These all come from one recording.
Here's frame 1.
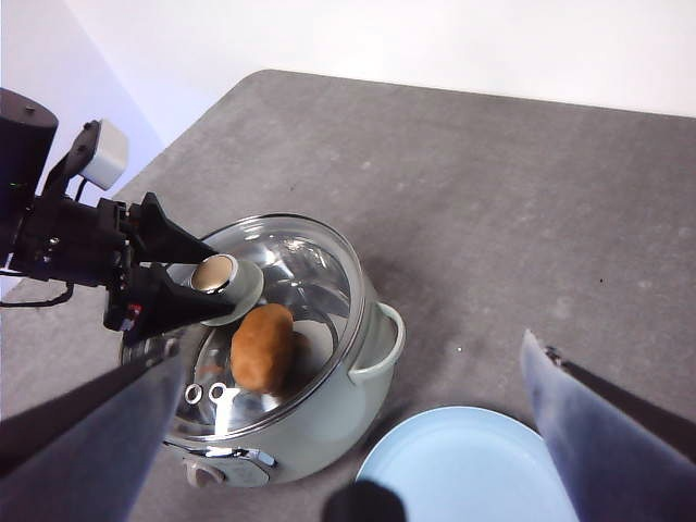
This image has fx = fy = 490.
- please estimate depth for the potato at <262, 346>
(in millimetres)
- The camera is 465mm from the potato at <262, 346>.
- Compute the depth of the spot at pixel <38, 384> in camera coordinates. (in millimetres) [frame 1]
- Estimated at 654mm.
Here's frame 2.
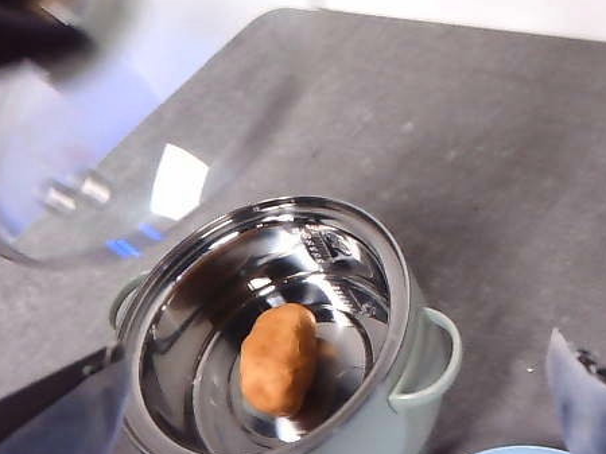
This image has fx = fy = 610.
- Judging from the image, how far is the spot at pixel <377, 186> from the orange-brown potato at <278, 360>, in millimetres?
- Close to 295mm.
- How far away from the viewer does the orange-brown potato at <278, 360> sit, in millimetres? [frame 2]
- Around 459mm.
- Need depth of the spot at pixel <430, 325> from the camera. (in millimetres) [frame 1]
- I'd estimate 553mm.
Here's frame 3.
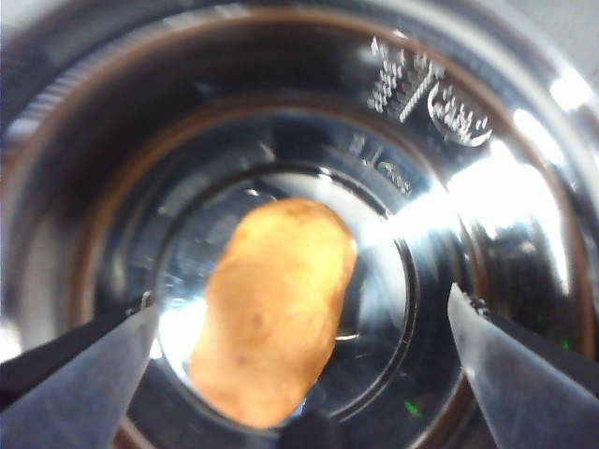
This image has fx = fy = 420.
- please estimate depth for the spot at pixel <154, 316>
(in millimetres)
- Roughly 125mm.
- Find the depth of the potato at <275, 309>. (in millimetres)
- Close to 157mm.
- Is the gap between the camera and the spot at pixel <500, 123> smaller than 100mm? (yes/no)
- no
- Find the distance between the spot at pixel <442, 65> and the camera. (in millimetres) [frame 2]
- Approximately 796mm.
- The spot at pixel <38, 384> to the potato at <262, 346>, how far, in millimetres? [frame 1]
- 392mm or so.
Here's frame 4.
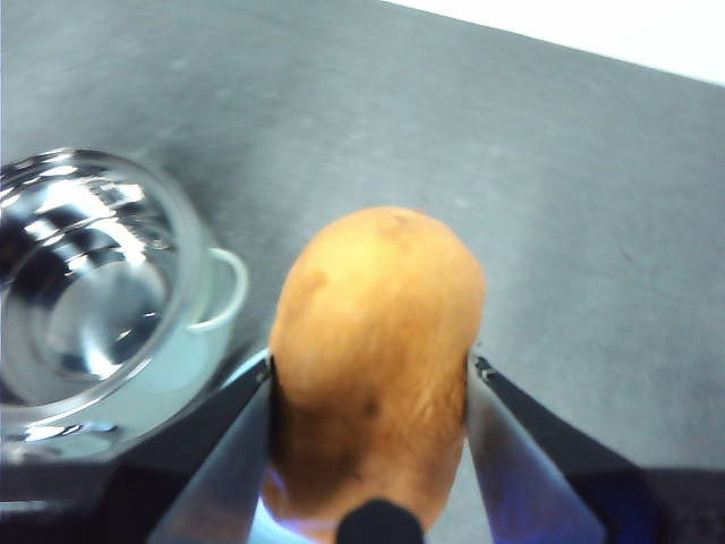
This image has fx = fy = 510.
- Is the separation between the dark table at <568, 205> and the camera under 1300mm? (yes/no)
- yes
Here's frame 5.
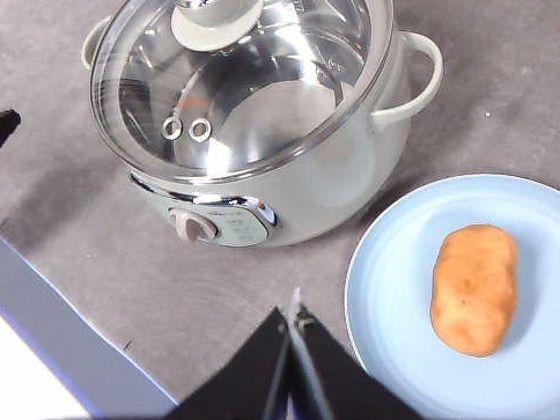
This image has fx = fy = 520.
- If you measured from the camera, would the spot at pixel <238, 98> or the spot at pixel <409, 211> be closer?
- It's the spot at pixel <409, 211>.
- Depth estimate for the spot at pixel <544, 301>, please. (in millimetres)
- 378mm.
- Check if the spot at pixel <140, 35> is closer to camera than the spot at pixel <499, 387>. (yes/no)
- no
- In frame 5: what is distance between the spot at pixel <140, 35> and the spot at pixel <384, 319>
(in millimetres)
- Looks like 309mm.
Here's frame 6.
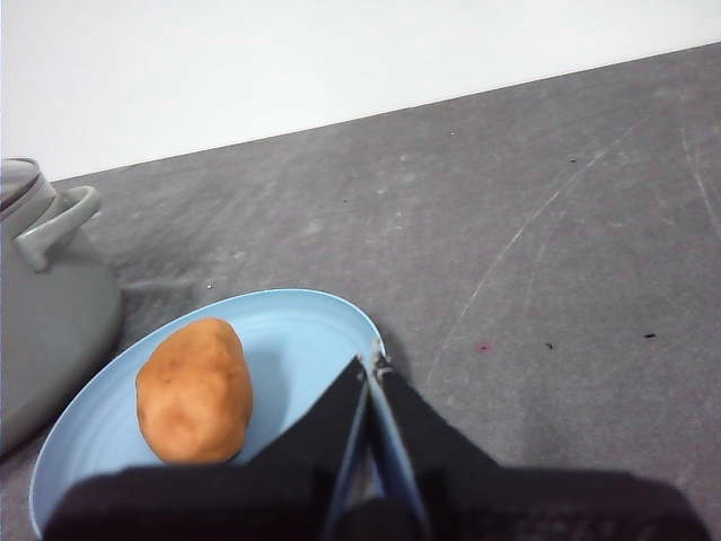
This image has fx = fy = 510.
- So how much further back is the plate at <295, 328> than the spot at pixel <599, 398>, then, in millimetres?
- About 103mm further away.
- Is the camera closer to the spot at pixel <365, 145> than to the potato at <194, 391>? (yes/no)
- no
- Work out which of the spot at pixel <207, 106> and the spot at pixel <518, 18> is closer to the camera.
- That's the spot at pixel <518, 18>.
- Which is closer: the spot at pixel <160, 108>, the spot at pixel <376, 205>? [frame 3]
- The spot at pixel <160, 108> is the nearer one.
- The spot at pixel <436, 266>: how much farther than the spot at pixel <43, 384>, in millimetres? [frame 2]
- It's 484mm deeper.
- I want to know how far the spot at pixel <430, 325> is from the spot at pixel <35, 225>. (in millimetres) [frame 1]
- Straight line: 385mm.
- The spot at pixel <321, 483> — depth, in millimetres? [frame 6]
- I'd estimate 64mm.
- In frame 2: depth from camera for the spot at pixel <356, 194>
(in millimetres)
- It's 697mm away.
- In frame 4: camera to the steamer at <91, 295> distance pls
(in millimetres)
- It's about 520mm away.
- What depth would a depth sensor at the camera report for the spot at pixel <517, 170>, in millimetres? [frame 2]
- Its depth is about 632mm.
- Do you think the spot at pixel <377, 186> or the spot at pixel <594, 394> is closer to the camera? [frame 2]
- Closer: the spot at pixel <594, 394>
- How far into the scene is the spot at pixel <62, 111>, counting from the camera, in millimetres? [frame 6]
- The spot at pixel <62, 111> sits about 839mm away.
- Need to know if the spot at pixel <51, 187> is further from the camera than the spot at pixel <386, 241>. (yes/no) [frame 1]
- no
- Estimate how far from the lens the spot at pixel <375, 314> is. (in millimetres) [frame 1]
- Roughly 438mm from the viewpoint.
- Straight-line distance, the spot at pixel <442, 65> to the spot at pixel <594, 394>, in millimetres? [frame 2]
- About 743mm.
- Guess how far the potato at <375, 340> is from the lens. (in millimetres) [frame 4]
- The camera is 110mm from the potato at <375, 340>.
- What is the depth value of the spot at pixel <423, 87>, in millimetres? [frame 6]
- Roughly 735mm from the viewpoint.
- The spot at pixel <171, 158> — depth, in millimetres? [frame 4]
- 611mm.
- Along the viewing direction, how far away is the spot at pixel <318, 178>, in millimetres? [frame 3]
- Looks like 239mm.
